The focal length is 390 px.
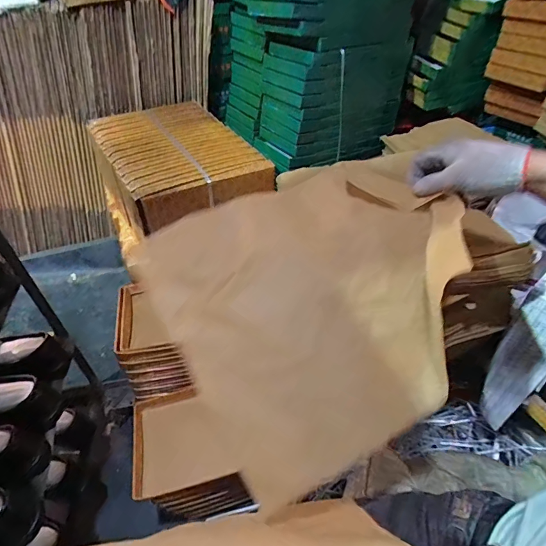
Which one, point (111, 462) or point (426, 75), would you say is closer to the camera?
point (111, 462)

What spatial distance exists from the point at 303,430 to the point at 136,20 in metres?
1.254

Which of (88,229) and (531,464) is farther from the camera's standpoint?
(88,229)

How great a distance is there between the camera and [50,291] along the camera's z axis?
1.683m

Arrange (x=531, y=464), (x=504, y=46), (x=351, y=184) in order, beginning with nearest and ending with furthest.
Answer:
(x=351, y=184) → (x=531, y=464) → (x=504, y=46)

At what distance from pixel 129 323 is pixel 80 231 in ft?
2.987

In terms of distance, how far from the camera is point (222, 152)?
1009mm

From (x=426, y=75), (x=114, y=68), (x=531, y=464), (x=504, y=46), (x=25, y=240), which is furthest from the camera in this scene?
(x=25, y=240)

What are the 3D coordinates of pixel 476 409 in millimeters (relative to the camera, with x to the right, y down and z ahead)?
(562, 376, 1063)

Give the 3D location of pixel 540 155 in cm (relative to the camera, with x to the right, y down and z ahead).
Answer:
(29.8, -13.1, 42.8)

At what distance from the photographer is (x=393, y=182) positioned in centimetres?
53.7

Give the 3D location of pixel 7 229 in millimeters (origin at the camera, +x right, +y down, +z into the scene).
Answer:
(-1061, -173, 1537)

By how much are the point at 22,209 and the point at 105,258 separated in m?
0.353

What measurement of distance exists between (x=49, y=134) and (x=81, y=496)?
3.764 feet

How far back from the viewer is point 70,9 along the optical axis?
3.517 feet

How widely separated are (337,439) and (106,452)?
0.927 meters

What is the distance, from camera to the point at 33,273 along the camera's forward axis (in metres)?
1.645

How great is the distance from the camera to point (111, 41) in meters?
1.158

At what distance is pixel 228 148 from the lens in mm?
1023

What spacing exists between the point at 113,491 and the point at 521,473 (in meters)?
0.950

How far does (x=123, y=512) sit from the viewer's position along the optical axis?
0.965 m

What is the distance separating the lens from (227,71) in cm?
139.3

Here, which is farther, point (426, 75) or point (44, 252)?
point (44, 252)
